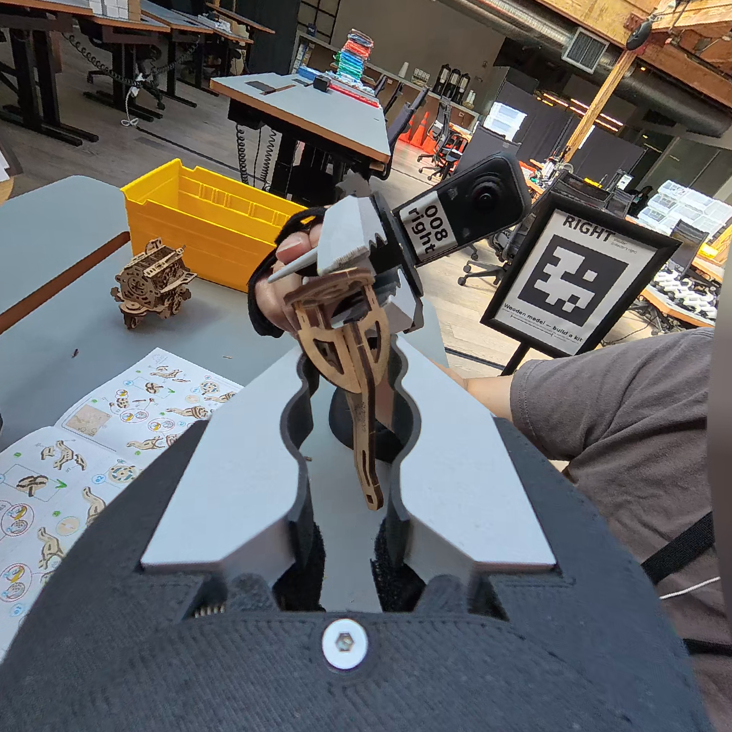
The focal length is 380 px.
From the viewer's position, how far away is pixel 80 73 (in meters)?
3.868

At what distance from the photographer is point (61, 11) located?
1984 millimetres

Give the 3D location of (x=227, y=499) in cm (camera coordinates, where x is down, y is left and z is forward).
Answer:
(2.6, 2.7, 7.3)

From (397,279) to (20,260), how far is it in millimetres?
565

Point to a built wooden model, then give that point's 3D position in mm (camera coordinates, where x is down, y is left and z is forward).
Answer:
(151, 280), at (-102, 255, 456)

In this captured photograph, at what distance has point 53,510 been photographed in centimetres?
28.9

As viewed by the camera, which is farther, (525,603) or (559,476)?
(559,476)

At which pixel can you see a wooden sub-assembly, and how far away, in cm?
[347, 364], 12.7 cm

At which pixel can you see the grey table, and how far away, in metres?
(47, 235), 0.559 metres

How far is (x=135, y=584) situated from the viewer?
0.059 m

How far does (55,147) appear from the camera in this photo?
2471mm

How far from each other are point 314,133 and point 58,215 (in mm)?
1317

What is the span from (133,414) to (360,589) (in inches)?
11.04

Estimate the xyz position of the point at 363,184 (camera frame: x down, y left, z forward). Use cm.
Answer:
(-10.2, 0.1, 21.9)

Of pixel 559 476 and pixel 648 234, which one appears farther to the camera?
pixel 648 234

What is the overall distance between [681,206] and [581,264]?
5.169 meters

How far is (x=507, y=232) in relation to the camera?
426.9cm

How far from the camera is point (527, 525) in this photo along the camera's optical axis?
69 millimetres

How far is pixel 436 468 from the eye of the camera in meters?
0.080

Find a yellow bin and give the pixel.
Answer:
(206, 215)

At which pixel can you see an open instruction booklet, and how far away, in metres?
(72,463), 0.318 metres

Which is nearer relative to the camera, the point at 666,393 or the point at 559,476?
the point at 559,476
